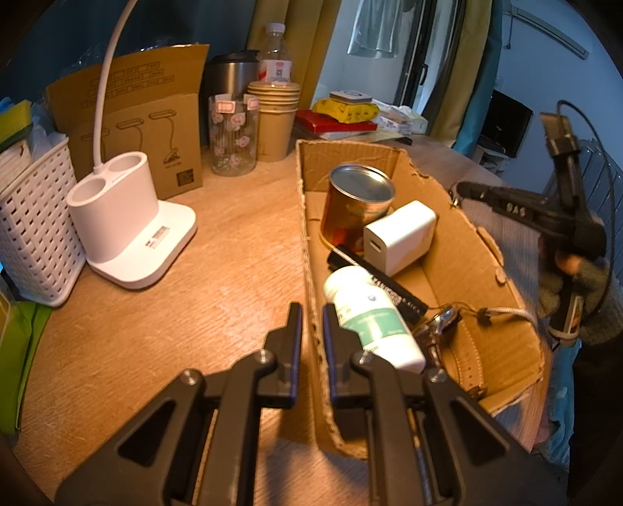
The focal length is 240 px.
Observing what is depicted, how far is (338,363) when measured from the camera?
0.251 feet

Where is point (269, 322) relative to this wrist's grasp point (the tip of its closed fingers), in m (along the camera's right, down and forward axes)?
(-0.027, 0.015, 0.028)

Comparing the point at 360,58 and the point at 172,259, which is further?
the point at 360,58

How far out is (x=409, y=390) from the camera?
0.065 meters

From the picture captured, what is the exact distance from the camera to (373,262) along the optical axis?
0.183 metres

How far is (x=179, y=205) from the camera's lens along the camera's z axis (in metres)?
0.215

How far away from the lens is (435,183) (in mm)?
191

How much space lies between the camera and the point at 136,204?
0.547 ft

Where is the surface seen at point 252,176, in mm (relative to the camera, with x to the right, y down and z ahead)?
(-75, -98, 300)

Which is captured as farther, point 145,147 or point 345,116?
point 345,116

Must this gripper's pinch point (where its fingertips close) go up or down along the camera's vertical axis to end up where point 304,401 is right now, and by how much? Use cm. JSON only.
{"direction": "down", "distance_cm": 5.5}

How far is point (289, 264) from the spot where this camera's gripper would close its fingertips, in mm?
74

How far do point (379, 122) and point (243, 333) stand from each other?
57.0 cm

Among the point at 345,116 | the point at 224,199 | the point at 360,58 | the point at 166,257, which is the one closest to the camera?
the point at 166,257

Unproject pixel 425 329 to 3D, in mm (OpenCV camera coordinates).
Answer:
(69, 47, 125)

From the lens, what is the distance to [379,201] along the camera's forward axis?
168 millimetres

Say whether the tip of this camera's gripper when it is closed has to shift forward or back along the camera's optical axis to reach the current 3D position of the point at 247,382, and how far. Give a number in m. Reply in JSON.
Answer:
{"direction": "back", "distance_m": 0.066}

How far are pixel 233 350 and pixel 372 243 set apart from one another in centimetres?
12.4

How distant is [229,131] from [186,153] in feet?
0.188

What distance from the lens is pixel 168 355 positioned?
0.412 feet

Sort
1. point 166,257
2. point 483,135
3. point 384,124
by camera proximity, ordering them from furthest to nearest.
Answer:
point 483,135 > point 384,124 > point 166,257

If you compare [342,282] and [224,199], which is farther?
[224,199]

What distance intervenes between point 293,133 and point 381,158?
0.241m

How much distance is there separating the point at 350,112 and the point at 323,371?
46.1cm

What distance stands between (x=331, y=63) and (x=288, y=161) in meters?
2.354

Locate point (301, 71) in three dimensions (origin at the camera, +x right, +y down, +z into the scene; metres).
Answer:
(-0.016, -0.365, 0.386)

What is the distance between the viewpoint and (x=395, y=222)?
0.562 ft
